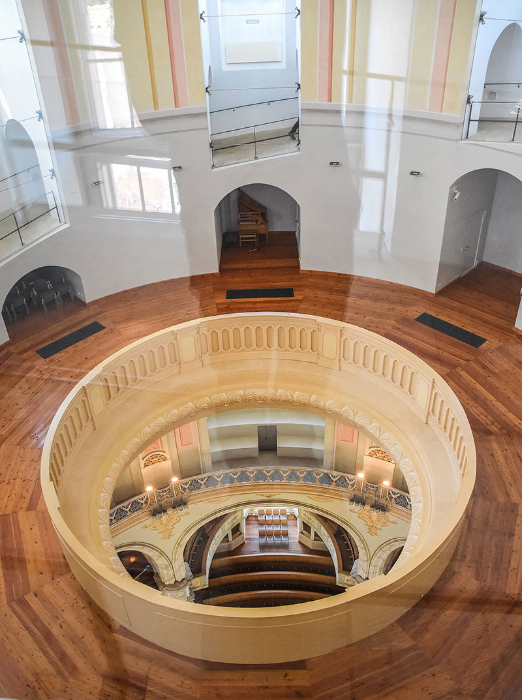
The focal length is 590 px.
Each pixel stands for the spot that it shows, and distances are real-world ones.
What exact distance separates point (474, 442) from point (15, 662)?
197 inches

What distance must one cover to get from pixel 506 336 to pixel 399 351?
1.87m

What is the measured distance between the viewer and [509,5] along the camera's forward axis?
21.7 ft

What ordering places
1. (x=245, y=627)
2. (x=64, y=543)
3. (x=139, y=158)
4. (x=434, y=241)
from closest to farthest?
(x=245, y=627) → (x=64, y=543) → (x=139, y=158) → (x=434, y=241)

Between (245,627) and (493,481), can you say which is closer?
(245,627)

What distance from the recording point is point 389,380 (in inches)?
342

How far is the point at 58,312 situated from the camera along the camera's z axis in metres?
9.36

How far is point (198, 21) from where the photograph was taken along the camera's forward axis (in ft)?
24.7

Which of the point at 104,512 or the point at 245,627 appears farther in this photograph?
the point at 104,512

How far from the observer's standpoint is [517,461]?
685cm

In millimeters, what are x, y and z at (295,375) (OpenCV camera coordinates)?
(561, 409, 9438)

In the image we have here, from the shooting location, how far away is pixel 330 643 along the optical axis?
191 inches

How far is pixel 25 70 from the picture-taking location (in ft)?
20.2

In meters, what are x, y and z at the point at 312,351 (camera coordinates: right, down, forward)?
(0.83, 0.03, 9.38)

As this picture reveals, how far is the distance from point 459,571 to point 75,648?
356 centimetres

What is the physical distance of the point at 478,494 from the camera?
253 inches

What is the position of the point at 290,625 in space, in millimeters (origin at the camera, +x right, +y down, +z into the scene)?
(238, 2209, 4707)

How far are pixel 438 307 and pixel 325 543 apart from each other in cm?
459

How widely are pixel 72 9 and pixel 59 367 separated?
4636 millimetres

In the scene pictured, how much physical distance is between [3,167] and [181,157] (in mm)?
2829

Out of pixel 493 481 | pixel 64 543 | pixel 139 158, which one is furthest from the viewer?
pixel 139 158

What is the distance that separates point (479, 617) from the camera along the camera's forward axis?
5152mm

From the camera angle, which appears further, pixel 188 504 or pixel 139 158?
pixel 188 504
